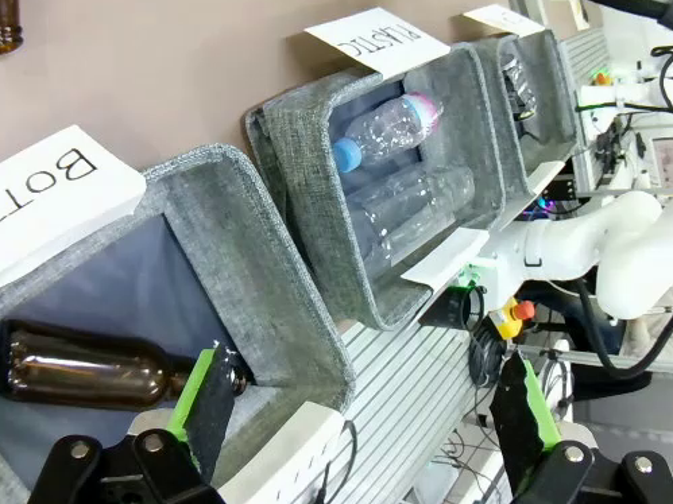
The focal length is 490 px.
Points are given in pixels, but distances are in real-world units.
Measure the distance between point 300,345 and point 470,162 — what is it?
364 mm

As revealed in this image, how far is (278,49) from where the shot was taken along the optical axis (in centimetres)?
44.8

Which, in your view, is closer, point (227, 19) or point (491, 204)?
point (227, 19)

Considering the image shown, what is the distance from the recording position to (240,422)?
0.40 metres

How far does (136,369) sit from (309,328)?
134 millimetres

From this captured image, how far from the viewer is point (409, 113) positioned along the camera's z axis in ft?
1.75

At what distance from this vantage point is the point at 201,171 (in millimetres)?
334

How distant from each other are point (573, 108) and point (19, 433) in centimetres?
95.3

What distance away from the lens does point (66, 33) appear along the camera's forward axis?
0.29 metres

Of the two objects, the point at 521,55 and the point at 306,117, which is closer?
the point at 306,117

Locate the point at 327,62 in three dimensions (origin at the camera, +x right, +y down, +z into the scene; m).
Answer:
(-0.010, -0.204, 0.497)

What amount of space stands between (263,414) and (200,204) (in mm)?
185

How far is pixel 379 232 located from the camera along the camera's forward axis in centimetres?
53.7

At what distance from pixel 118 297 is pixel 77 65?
17.6 centimetres

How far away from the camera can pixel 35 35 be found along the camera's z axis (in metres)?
0.28

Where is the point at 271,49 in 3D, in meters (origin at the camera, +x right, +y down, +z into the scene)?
(-0.063, -0.197, 0.442)

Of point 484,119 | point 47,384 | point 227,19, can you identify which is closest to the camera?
point 47,384

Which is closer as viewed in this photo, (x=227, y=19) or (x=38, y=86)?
(x=38, y=86)

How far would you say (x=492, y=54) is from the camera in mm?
564

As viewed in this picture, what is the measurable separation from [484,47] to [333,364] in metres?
0.44

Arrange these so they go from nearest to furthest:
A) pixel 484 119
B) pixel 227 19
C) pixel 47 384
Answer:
pixel 47 384 < pixel 227 19 < pixel 484 119

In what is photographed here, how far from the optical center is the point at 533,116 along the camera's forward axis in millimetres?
817

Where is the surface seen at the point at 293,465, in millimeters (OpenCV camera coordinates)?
(-33, 161, 342)
